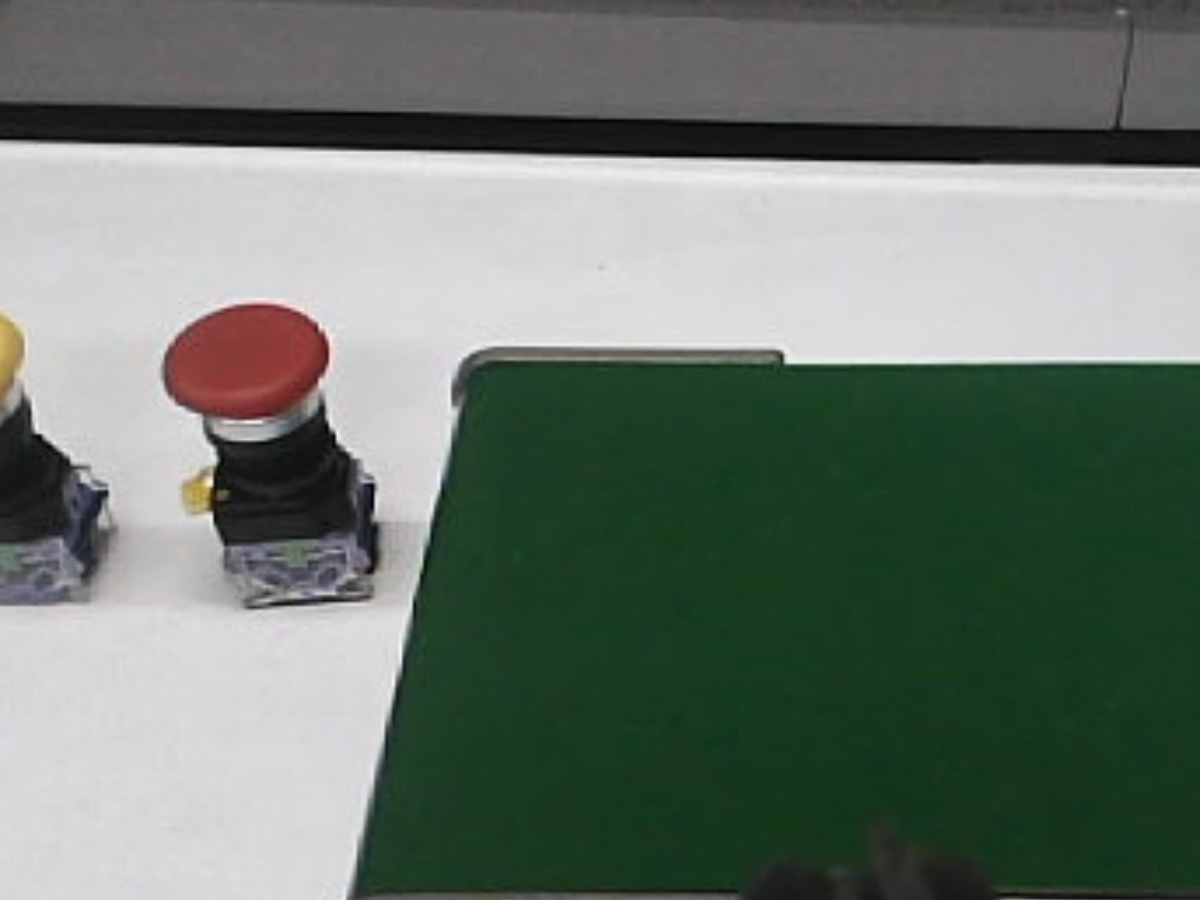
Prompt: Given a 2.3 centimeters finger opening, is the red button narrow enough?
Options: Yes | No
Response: No

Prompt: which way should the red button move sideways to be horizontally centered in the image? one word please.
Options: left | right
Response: right

